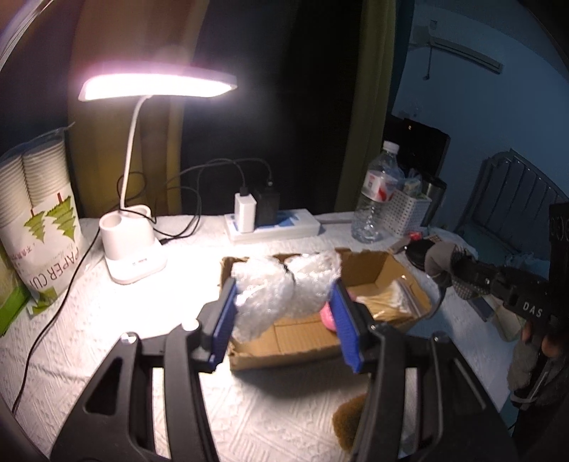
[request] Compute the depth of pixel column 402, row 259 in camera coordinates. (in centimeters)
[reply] 42.9
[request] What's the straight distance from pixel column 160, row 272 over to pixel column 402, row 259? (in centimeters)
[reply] 47.2
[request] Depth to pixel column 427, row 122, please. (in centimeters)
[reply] 153.0
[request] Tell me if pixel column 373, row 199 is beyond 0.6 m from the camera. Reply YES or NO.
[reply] NO
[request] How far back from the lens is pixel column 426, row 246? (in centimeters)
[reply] 40.6
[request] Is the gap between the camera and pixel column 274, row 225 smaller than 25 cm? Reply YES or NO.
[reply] NO
